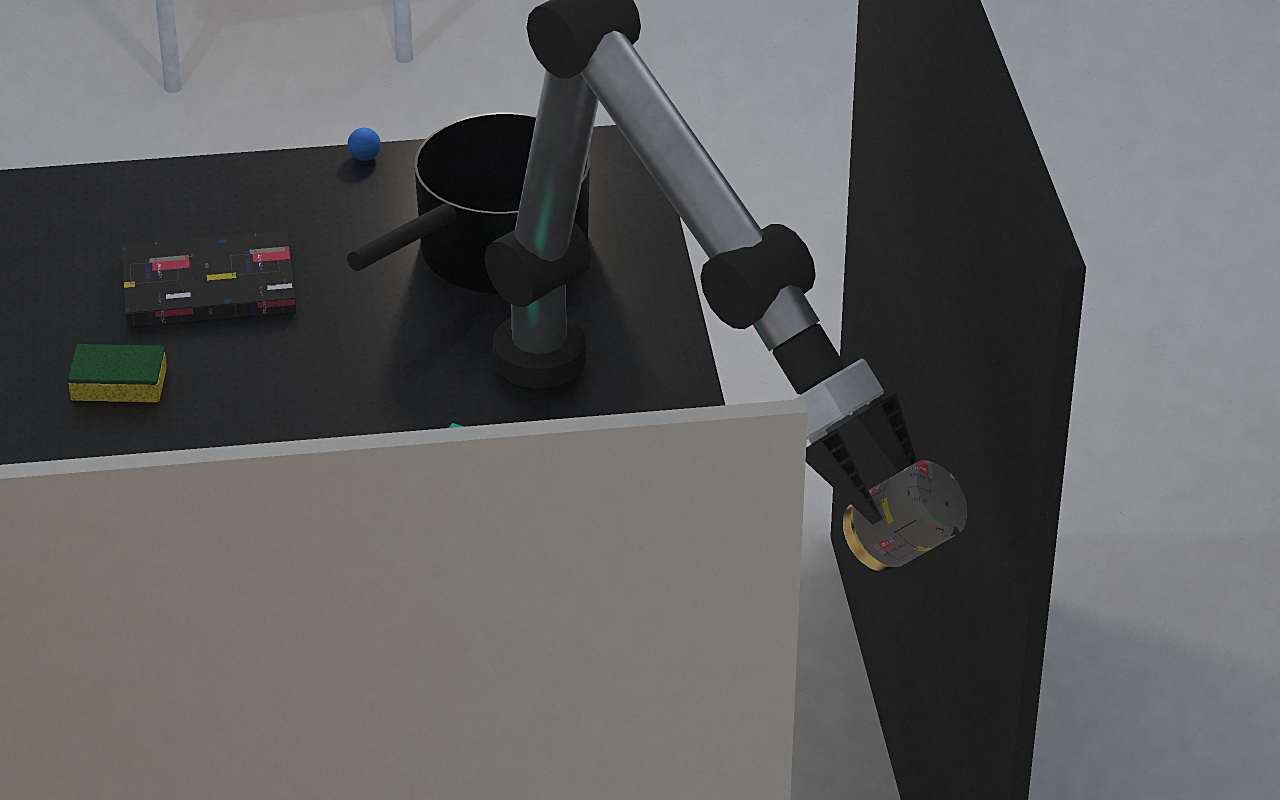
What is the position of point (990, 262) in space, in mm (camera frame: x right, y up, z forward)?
(356, 140, 3382)

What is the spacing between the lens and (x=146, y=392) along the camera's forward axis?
3.627 metres

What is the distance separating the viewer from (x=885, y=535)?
3.283m

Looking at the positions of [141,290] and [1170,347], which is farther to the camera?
[1170,347]

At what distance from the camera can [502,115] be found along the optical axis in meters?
3.870

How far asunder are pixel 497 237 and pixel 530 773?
66.6 centimetres

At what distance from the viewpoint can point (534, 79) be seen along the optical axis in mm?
5416

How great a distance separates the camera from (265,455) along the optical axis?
3080mm

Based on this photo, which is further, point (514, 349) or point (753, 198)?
point (753, 198)

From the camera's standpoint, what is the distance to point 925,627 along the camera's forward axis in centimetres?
390.1

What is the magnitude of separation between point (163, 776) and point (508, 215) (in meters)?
0.778

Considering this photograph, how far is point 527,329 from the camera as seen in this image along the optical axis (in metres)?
3.632

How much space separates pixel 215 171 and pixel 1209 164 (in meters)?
1.886

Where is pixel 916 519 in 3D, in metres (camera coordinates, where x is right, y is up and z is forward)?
(0.270, -0.117, 3.257)

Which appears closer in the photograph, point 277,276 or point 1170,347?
point 277,276

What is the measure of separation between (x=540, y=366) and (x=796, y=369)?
0.429m

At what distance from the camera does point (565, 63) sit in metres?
3.329
